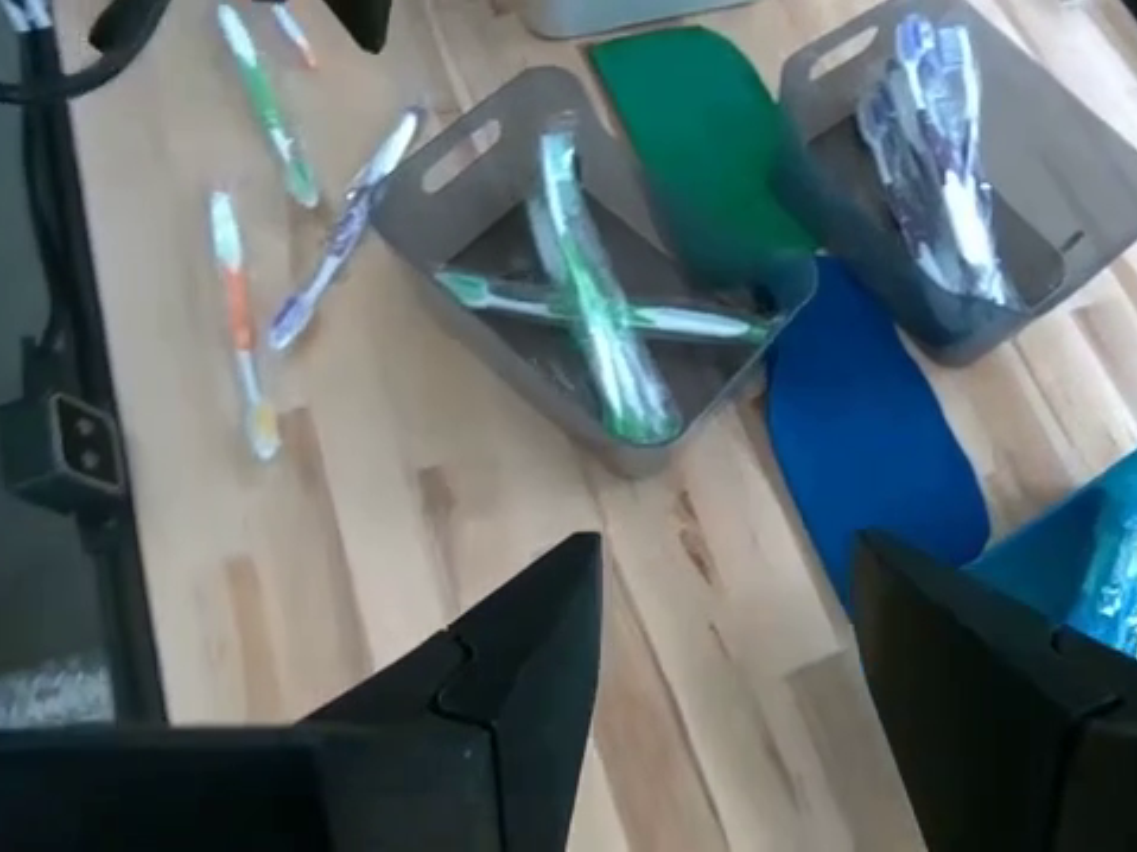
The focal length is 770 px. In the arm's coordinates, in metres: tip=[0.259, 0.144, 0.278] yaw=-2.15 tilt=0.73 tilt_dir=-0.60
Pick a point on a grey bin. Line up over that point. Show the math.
Grey bin: pixel (962, 162)
Where the gripper would land: (672, 673)
Error right in the picture ~ 0.153 m
Error up in the picture ~ 0.259 m
Picture right, in the arm's axes = (cos(yaw), sin(yaw)) = (cos(-2.15), sin(-2.15)) = (-0.547, -0.837)
Picture up, in the arm's axes = (-sin(yaw), cos(yaw)) = (0.837, -0.547)
Move = error right * picture right + error up * picture up = 0.153 * (-0.547, -0.837) + 0.259 * (0.837, -0.547) = (0.133, -0.270) m
Goal = tip + move = (0.259, 0.144) + (0.133, -0.270) = (0.392, -0.126) m
Distance to move = sqrt(0.133**2 + (-0.270)**2) = 0.301 m
Lined up already (within 0.02 m)? 0.301 >= 0.02, so no
